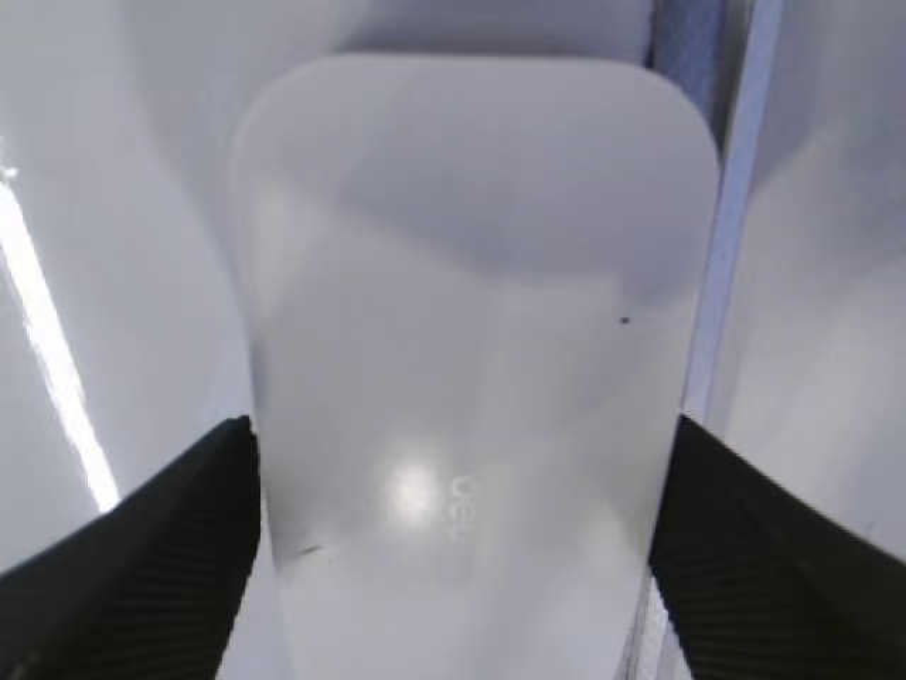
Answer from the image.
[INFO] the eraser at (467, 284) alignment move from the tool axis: 0.3 centimetres to the right, then 3.6 centimetres up
